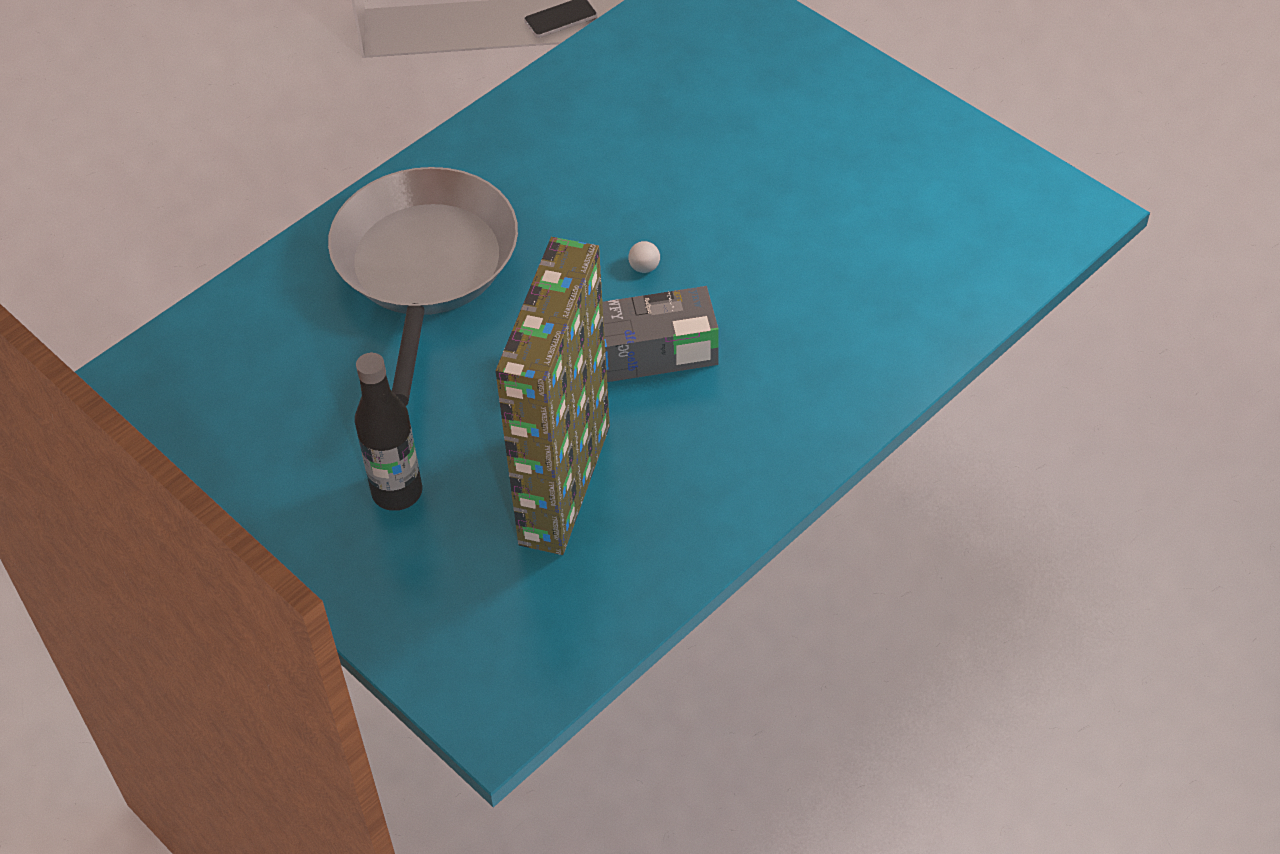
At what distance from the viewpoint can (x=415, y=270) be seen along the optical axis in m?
2.444

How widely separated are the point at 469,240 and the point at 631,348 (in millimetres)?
317

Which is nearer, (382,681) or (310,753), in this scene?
(310,753)

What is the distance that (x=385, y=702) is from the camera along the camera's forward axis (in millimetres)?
2084

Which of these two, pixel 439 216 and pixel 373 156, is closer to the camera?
pixel 439 216

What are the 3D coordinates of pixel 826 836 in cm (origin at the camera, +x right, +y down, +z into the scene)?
(28.8, 63.3, 296.4)

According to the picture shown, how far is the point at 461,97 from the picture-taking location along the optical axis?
400.6 cm

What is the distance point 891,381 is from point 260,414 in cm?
76.2

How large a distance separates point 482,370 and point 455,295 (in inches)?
4.97

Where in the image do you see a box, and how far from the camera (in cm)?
(660, 333), 228.6 cm

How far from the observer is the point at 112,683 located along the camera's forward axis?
240.6cm

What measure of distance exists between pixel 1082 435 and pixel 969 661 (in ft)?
1.725

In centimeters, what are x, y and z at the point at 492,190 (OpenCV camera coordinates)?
(-19.0, -30.5, 247.5)

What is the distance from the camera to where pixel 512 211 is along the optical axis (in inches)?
96.33

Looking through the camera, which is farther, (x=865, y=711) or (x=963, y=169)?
(x=865, y=711)

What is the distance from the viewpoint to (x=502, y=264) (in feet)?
7.870

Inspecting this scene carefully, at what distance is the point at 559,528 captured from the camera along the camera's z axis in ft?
7.000

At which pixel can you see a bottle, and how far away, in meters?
(385,438), 2.112 meters

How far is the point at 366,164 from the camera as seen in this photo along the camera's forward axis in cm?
389.1
